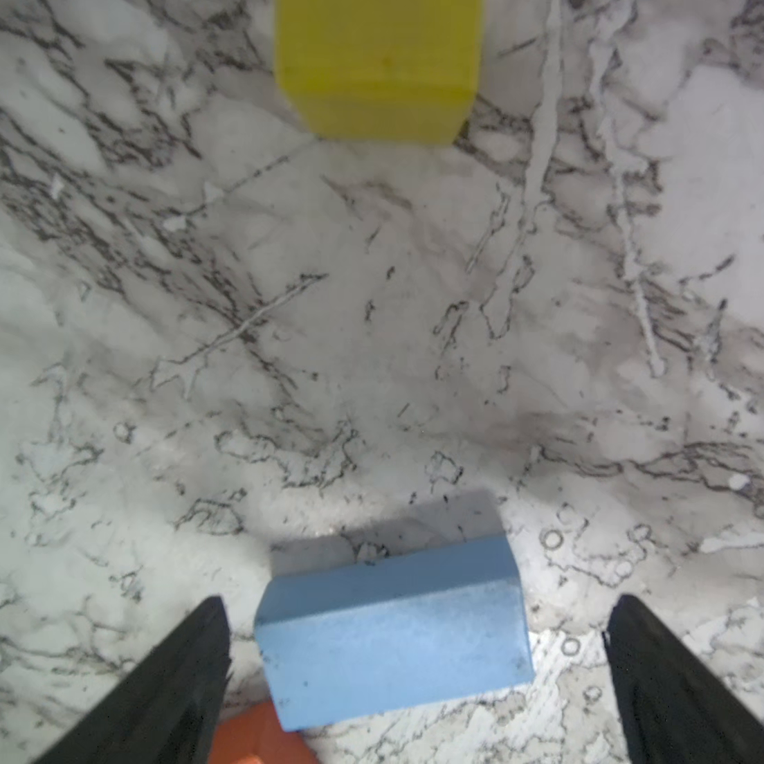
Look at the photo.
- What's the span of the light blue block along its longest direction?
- about 6.0 centimeters
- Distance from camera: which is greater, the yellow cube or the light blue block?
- the light blue block
